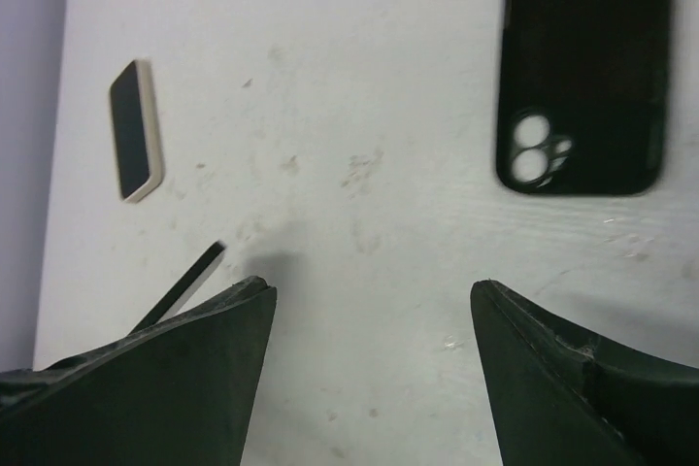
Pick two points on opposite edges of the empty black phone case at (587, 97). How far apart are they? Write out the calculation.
True span ≈ 7.8 cm
Opposite edges: (498, 94), (667, 100)
Apparent span = √((667 − 498)² + (100 − 94)²) = 169 px
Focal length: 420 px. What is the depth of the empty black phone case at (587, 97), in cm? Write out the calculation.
Distance = focal length × true span ÷ apparent span = 420 × 7.8 ÷ 169 = 19.4 cm
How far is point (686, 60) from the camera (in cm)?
18.3
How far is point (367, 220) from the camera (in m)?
0.280
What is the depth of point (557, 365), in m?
0.080
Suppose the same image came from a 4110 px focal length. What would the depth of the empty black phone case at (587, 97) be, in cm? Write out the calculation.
Distance = focal length × true span ÷ apparent span = 4110 × 7.8 ÷ 169 = 189.7 cm
